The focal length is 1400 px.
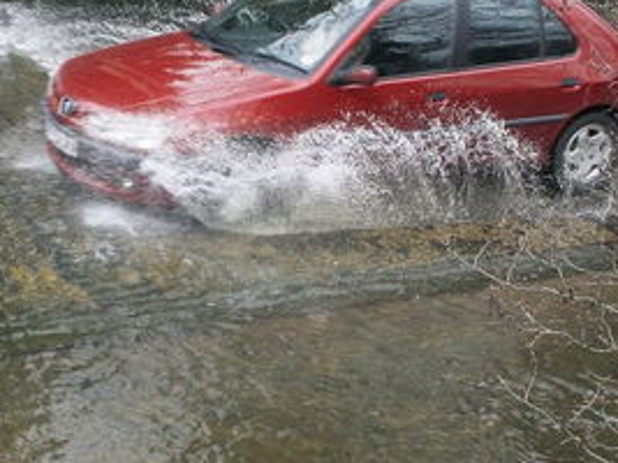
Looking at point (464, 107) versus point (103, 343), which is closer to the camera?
point (103, 343)

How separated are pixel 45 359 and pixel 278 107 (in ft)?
7.79

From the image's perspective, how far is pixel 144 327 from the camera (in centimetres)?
684

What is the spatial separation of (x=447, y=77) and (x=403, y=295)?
1.71m

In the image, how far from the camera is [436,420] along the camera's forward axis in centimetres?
637

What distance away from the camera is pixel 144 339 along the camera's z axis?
22.1ft

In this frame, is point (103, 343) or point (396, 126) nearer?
point (103, 343)

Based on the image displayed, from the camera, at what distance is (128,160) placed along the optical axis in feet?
25.5

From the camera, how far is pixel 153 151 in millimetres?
7738

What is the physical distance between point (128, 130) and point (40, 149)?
4.62ft

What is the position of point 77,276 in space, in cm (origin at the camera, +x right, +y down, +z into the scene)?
(-121, 24, 724)

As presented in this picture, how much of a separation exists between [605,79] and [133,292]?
12.3ft

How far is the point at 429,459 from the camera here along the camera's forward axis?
19.8 ft

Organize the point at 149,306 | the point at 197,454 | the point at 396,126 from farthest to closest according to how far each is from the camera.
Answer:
the point at 396,126
the point at 149,306
the point at 197,454

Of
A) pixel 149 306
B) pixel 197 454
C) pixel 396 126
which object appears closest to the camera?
pixel 197 454

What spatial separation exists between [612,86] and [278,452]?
14.5 feet

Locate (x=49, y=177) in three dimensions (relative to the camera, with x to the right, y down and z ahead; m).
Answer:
(-1.60, -0.34, 8.54)

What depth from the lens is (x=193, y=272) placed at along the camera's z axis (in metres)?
7.49

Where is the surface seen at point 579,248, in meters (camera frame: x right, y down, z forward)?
(1.63, 0.10, 8.61)

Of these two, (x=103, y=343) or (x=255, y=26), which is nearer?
(x=103, y=343)

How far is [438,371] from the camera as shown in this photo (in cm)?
683

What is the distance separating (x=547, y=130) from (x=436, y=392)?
3.07m

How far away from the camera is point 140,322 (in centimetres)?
688
